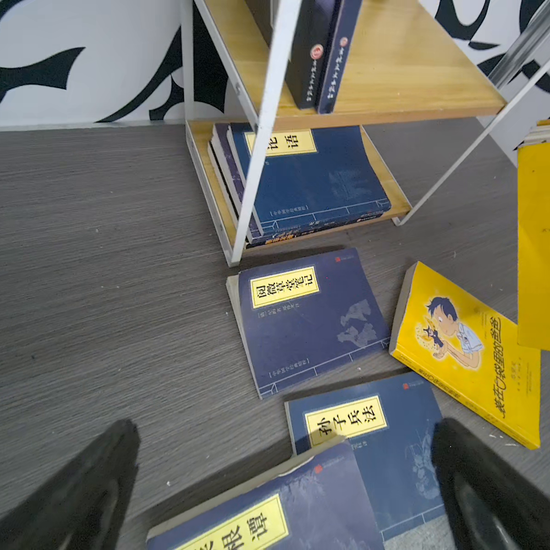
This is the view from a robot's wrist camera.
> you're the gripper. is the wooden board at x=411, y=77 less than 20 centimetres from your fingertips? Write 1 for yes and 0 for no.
0
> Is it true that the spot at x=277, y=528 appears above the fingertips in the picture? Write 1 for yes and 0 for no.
0
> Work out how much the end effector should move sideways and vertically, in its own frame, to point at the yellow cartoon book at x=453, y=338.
right 22.7 centimetres, then down 17.6 centimetres
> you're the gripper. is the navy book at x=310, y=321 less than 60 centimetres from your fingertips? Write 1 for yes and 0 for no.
1
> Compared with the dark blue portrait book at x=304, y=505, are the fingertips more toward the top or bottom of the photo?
top
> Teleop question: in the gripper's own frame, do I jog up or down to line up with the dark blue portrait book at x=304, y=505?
down
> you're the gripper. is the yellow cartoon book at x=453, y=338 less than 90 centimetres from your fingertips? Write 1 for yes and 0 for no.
1
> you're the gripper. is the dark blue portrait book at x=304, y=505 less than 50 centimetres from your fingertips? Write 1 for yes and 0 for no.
1
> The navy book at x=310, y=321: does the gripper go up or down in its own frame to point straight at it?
down
